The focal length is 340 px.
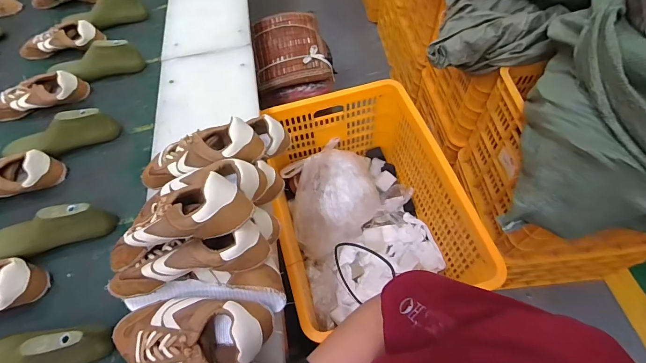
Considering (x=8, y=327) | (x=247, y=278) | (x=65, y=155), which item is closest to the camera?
(x=247, y=278)

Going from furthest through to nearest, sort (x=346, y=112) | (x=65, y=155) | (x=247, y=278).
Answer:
(x=346, y=112)
(x=65, y=155)
(x=247, y=278)

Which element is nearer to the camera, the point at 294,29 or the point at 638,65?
the point at 638,65

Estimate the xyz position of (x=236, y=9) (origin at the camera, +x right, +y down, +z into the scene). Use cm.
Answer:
(-25.5, -50.7, 99.4)

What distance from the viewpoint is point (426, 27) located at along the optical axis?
133.2cm

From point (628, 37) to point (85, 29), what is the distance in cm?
129.5

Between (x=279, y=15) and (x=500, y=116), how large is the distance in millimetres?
834

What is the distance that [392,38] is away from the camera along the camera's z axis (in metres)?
1.783

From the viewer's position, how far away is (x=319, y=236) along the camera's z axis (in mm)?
955

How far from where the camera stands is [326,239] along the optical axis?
95.0cm

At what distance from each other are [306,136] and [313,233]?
300 mm

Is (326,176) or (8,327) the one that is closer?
(8,327)

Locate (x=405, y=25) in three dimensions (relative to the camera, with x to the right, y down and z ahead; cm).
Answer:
(36.9, -69.6, 151.1)

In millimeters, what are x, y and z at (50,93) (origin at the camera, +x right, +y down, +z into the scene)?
(-709, -229, 881)

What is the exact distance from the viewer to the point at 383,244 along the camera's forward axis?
3.294 feet

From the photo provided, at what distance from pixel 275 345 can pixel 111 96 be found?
2.661 feet

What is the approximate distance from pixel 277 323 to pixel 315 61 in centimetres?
81.0

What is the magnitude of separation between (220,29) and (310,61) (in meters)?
0.280

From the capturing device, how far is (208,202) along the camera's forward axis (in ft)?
1.428

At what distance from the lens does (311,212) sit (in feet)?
3.111

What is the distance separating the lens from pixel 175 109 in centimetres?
80.4

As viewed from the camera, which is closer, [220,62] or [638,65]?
[638,65]

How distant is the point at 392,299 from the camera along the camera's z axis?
366 millimetres
